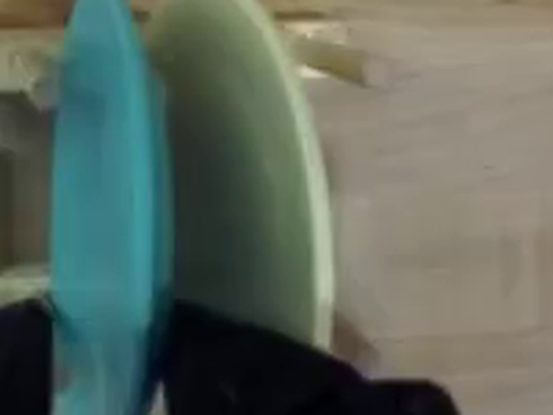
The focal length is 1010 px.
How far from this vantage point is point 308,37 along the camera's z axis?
28.8cm

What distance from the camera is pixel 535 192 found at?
12.93 inches

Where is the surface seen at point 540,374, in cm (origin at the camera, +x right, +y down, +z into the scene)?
(8.3, 5.5, 34.5)

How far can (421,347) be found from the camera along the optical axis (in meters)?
0.331

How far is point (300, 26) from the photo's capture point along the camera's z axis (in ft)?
0.947

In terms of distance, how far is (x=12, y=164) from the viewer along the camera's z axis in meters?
0.280

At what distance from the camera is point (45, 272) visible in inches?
11.13

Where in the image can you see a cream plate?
[255, 183]

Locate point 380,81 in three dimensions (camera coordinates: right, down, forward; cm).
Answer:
(2.9, -3.6, 30.6)

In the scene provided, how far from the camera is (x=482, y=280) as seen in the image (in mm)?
331

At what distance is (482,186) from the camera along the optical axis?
1.061 ft

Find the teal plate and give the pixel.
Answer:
[106,222]
